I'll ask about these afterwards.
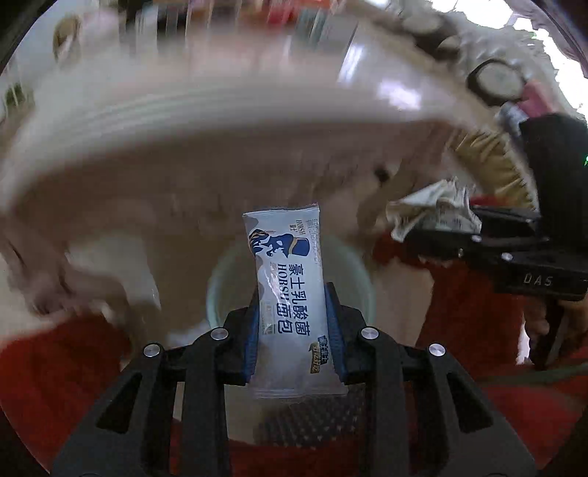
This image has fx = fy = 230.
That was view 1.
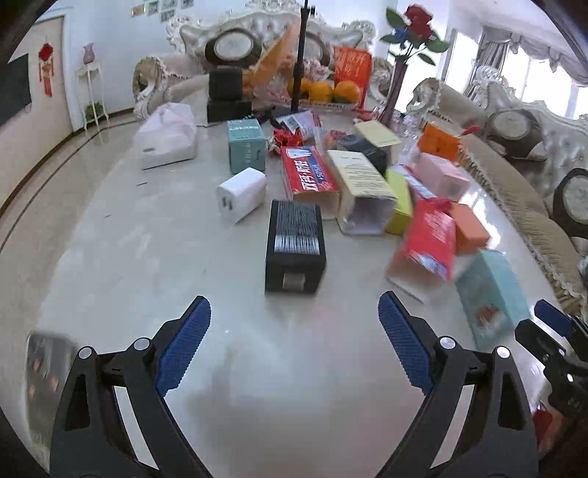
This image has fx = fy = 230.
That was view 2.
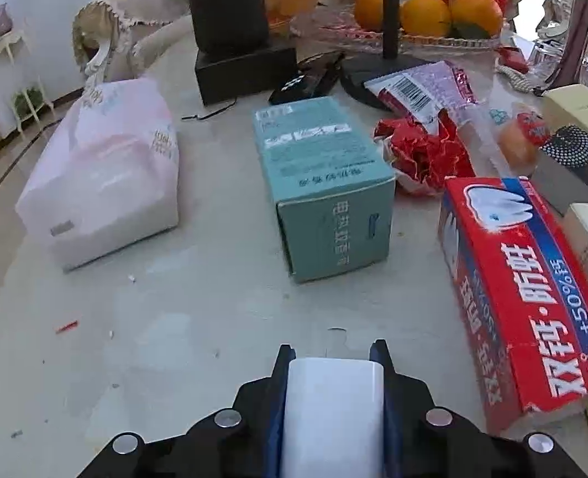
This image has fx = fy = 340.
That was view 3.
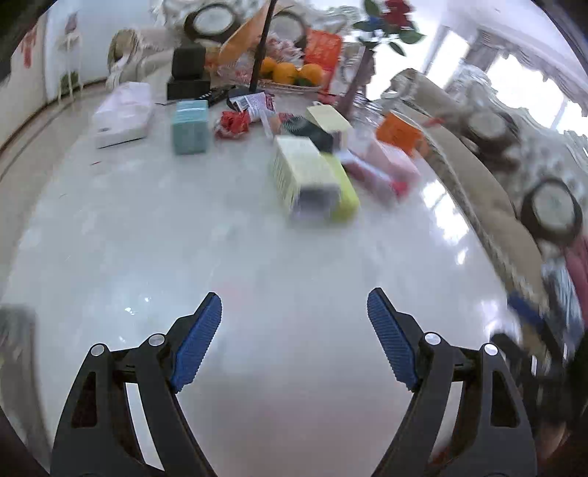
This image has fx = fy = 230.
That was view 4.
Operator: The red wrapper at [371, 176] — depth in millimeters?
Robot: The distance between the lens and the red wrapper at [371, 176] is 285mm.
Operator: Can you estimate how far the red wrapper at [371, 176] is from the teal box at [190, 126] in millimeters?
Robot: The vector from the teal box at [190, 126] to the red wrapper at [371, 176] has a length of 245mm.
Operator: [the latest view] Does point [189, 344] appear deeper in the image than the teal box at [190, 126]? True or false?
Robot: false
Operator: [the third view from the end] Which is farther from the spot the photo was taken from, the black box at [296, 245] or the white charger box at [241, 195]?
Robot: Between the black box at [296, 245] and the white charger box at [241, 195], the object deeper in the scene is the white charger box.
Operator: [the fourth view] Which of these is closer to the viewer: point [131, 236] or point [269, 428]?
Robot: Between point [131, 236] and point [269, 428], the one more in the foreground is point [269, 428].
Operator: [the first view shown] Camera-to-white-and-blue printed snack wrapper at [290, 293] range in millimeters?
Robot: The white-and-blue printed snack wrapper at [290, 293] has a depth from the camera of 94mm.
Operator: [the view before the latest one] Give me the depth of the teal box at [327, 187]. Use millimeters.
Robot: From the lens, the teal box at [327, 187] is about 122mm away.
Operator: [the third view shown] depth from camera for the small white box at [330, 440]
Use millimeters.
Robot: The picture puts the small white box at [330, 440] at a depth of 75mm.
